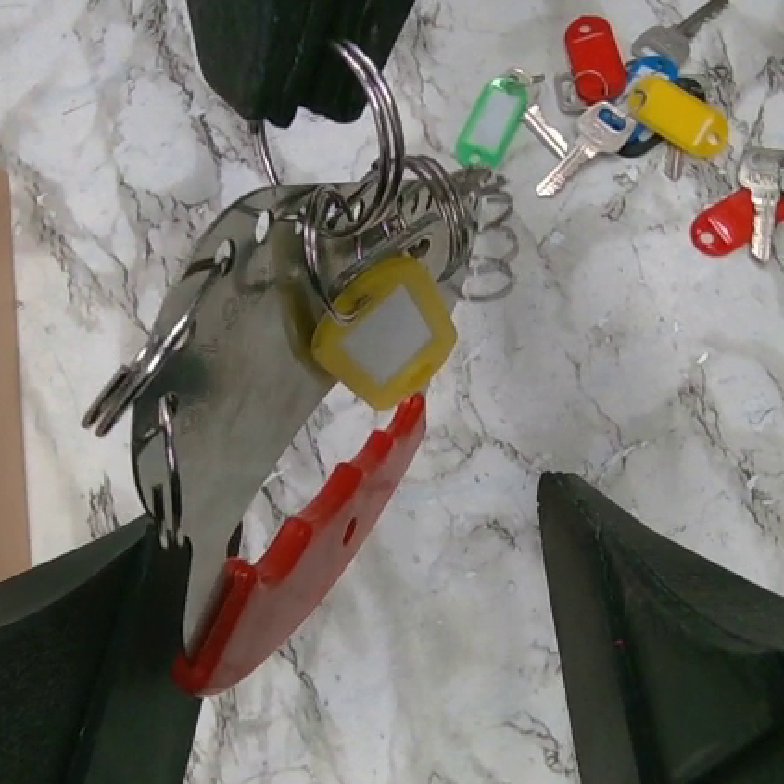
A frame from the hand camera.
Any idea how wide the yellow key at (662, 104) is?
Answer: 2.3 cm
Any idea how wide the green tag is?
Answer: 2.2 cm
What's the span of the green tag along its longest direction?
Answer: 4.5 cm
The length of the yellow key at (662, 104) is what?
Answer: 5.0 cm
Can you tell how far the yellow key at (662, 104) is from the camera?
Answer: 32.2 cm
